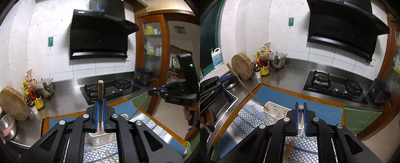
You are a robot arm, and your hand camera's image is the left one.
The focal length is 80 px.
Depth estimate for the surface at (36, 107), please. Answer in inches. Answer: 19.7in
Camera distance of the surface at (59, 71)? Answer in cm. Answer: 90.4cm
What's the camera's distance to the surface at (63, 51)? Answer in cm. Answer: 84.9cm
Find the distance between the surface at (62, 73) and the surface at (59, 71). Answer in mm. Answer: 50mm
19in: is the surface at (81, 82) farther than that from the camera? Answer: Yes
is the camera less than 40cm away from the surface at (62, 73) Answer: No
